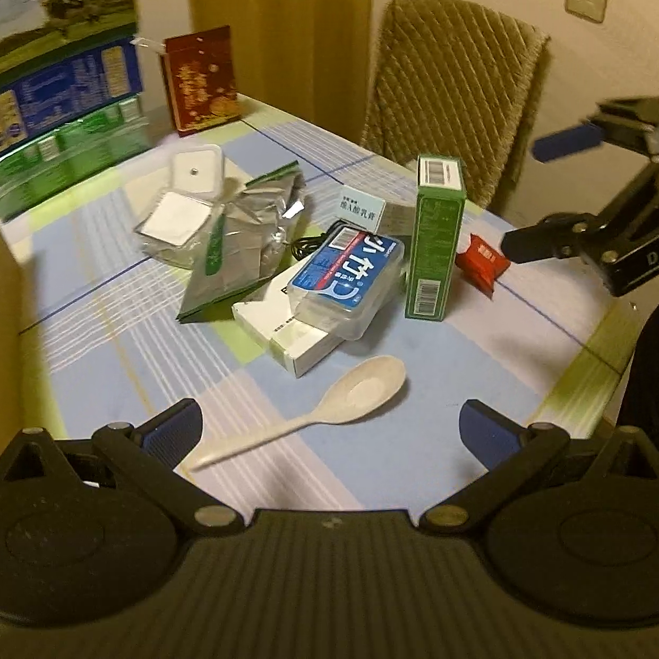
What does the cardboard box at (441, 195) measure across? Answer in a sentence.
I'd put it at 3 centimetres.
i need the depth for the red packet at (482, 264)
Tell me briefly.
33 centimetres from the camera.
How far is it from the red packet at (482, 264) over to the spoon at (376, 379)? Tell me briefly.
About 15 centimetres.
